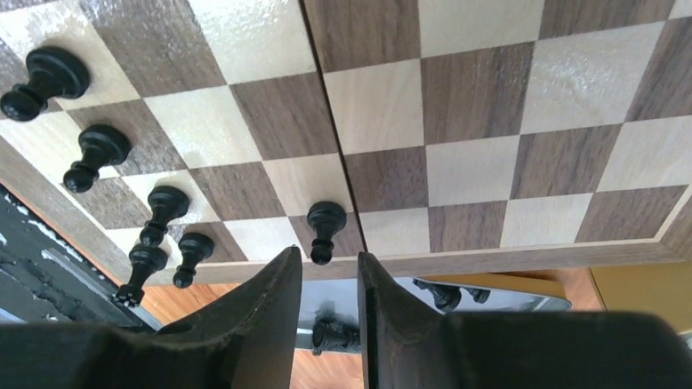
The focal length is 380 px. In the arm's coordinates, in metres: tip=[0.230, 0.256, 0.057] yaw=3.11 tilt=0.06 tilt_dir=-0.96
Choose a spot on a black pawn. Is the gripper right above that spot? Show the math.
Black pawn: at (57, 71)
Spot straight below the gripper: (327, 257)
Error right in the image ≈ -0.076 m
Error up in the image ≈ 0.070 m
Image right, in the arm's axes = (cos(yaw), sin(yaw)) = (cos(3.11), sin(3.11)) = (-1.000, 0.032)
Image up, in the arm's axes = (-sin(yaw), cos(yaw)) = (-0.032, -1.000)
Move = error right × image right + error up × image up = -0.076 × (-1.000, 0.032) + 0.070 × (-0.032, -1.000) = (0.074, -0.072) m
New position = tip + move = (0.230, 0.256) + (0.074, -0.072) = (0.304, 0.184) m
Distance to move = √(0.074² + (-0.072)²) = 0.103 m
Lined up (within 0.02 m)? 0.103 ≥ 0.02, so no
